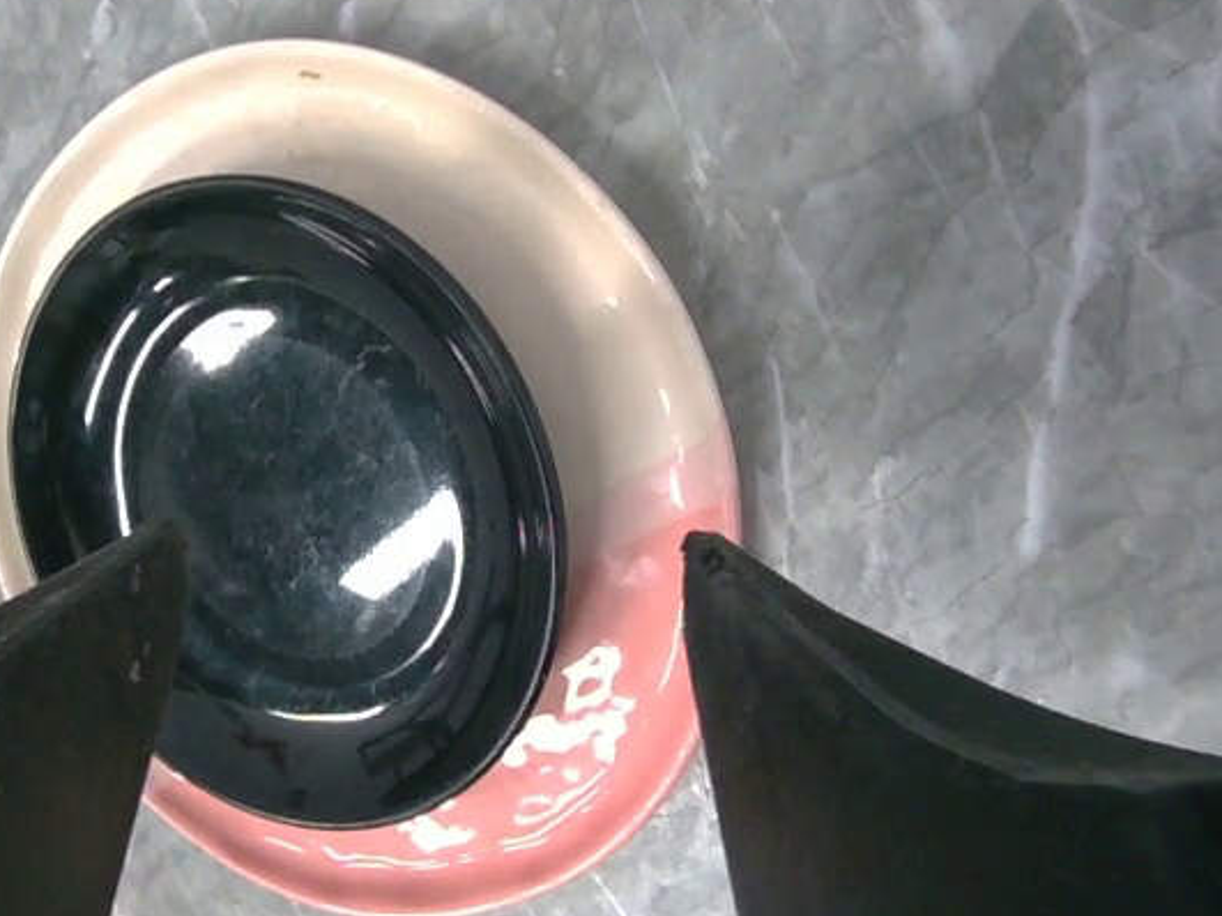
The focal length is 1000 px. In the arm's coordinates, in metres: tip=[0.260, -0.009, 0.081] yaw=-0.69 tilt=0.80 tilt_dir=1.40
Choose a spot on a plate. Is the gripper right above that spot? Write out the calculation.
Plate: pixel (330, 116)
Where the gripper would land: (549, 477)
Gap right in the image ~ -0.059 m
Gap up in the image ~ 0.070 m
Image right, in the arm's axes = (cos(yaw), sin(yaw)) = (cos(-0.69), sin(-0.69)) = (0.771, -0.637)
Image up, in the arm's axes = (-sin(yaw), cos(yaw)) = (0.637, 0.771)
Move = gap right * image right + gap up * image up = -0.059 * (0.771, -0.637) + 0.070 * (0.637, 0.771) = (-0.001, 0.092) m
Target = tip + move = (0.260, -0.009) + (-0.001, 0.092) = (0.259, 0.083) m
Distance to move = sqrt((-0.001)**2 + 0.092**2) = 0.092 m
Lined up (within 0.02 m)? 0.092 >= 0.02, so no
